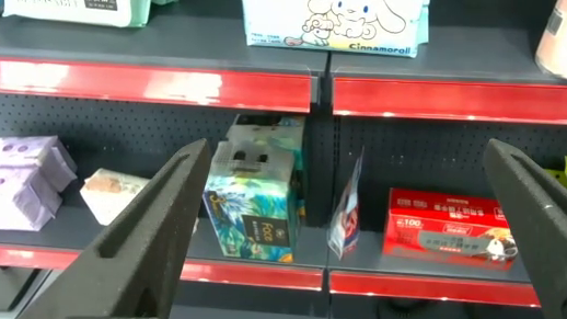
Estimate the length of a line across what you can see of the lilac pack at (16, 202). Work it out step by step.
True span ≈ 12.6 cm
Endpoints: (16, 169), (16, 229)
Span in pixels = 229 - 169 = 60 px
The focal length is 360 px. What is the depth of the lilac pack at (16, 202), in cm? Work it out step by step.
Depth = focal length × true span / span in pixels = 360 × 12.6 / 60 = 75.6 cm
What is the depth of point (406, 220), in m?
0.619
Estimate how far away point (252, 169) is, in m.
0.569
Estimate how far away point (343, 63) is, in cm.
40.9
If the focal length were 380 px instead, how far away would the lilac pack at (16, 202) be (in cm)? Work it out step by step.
Depth = focal length × true span / span in pixels = 380 × 12.6 / 60 = 79.8 cm
